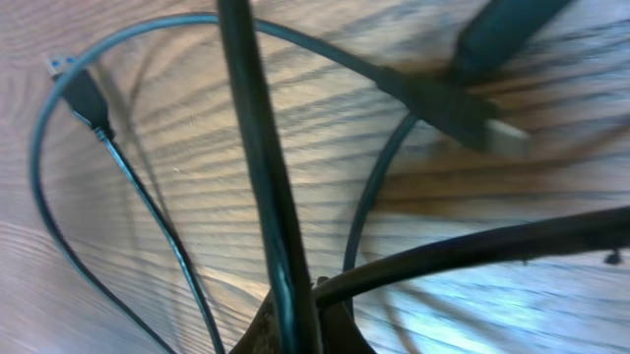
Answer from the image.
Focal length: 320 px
### dist pixel column 558, row 165 to the larger connector at column 463, row 110?
approximately 1.2 in

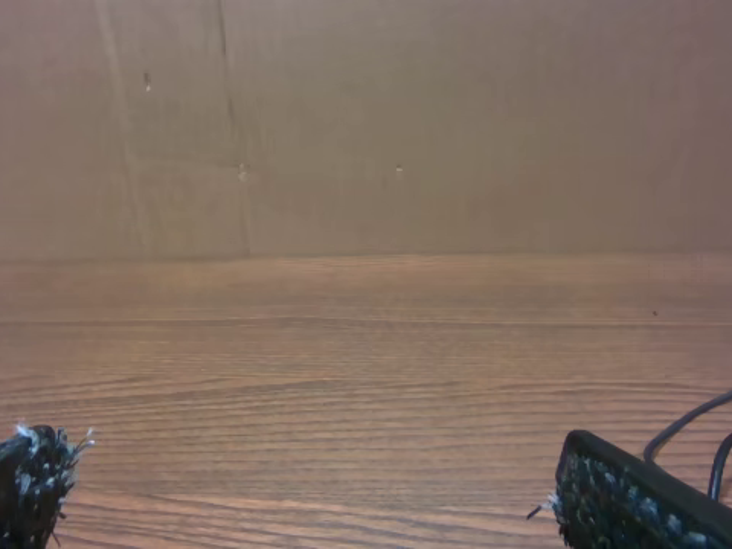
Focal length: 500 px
### dist the brown cardboard wall at column 324, row 124 to pixel column 226, row 353?
approximately 11.5 in

